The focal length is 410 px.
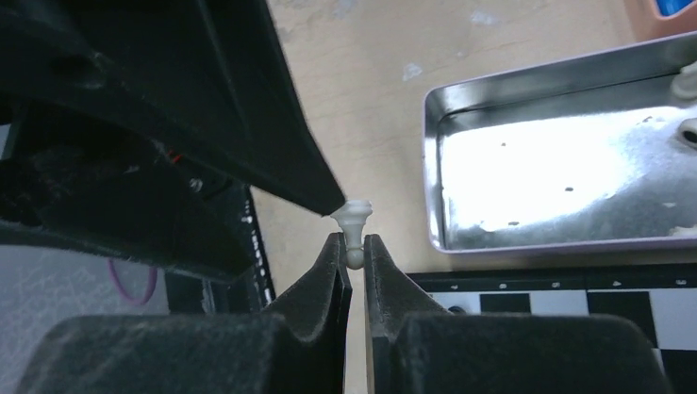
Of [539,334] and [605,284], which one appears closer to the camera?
[539,334]

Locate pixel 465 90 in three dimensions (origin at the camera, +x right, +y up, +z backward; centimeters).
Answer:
(8.0, 7.3, -27.8)

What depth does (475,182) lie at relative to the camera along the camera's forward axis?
0.981 ft

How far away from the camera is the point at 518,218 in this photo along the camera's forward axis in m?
0.281

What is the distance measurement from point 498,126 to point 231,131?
9.42 inches

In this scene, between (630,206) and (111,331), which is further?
(630,206)

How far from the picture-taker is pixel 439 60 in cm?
33.7

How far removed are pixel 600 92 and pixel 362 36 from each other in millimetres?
205

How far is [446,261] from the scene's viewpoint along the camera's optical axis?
29.8cm

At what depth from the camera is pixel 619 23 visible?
284mm

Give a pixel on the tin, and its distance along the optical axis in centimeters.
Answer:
(567, 174), 27.4 centimeters

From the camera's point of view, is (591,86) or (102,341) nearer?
(102,341)

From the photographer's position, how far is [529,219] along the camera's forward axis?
0.910ft

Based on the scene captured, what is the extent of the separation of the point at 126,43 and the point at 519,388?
0.359 ft

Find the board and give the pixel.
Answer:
[556, 306]

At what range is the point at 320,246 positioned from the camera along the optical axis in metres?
0.347

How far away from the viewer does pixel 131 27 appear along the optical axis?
4.05 inches

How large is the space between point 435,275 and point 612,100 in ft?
0.559

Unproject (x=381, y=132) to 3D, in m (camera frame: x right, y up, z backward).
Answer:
(0.028, 0.054, -0.346)
